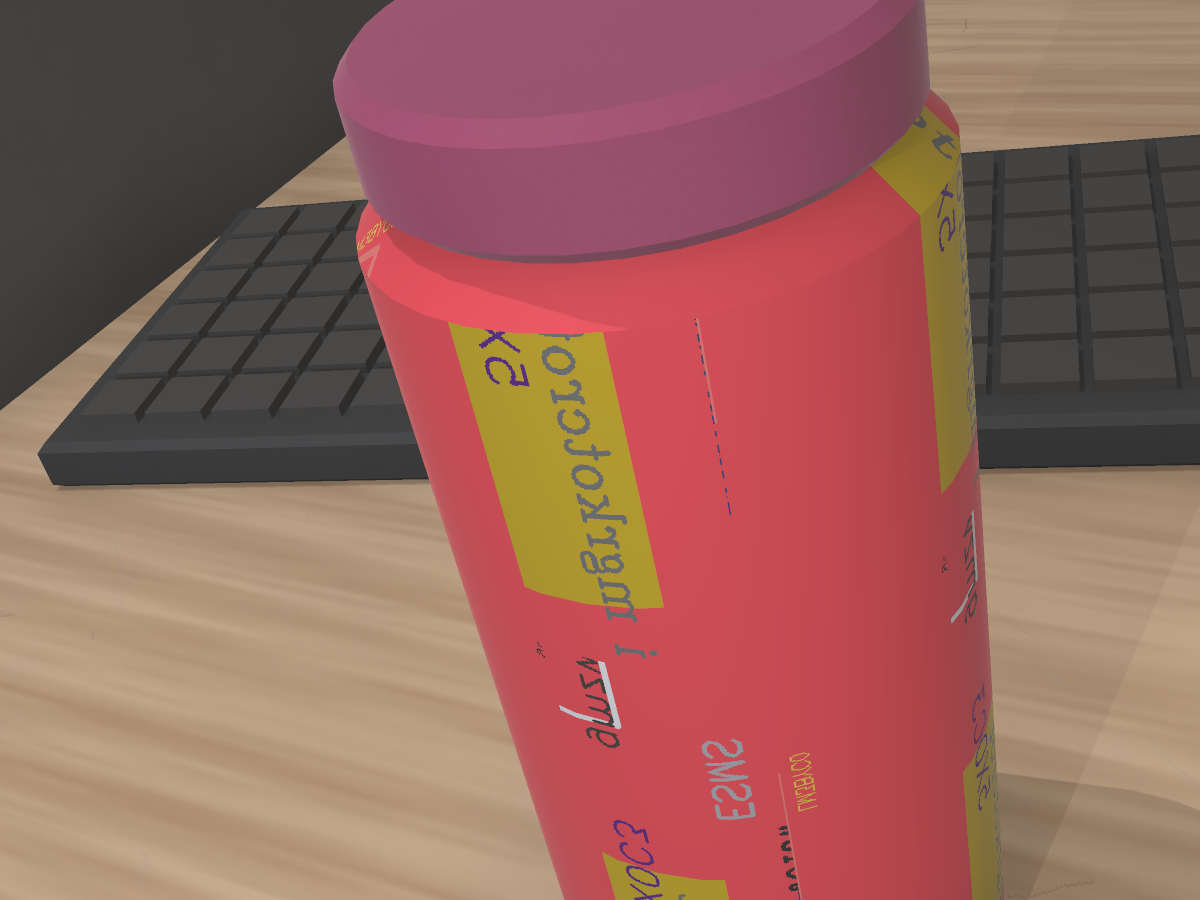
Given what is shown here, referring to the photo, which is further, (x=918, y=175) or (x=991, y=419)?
(x=991, y=419)

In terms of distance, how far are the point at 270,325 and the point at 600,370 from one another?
0.28 m

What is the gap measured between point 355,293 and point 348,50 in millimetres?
260

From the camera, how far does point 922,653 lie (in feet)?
0.58

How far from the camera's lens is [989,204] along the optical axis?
15.03 inches

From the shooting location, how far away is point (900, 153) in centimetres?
15.0

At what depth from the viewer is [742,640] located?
0.535ft

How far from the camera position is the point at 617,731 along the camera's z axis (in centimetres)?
17.5

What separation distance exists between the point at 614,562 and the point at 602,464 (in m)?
0.01

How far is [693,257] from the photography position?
0.14 m

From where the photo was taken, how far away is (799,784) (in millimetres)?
177

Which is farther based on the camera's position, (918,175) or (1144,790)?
(1144,790)

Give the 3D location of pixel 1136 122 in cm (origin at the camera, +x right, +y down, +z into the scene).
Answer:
(15.8, -9.6, 44.0)

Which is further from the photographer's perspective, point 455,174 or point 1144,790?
point 1144,790

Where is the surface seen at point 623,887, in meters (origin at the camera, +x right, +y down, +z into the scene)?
(0.003, 0.057, 0.196)

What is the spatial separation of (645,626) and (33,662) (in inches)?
8.47

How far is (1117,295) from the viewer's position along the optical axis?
1.105 feet
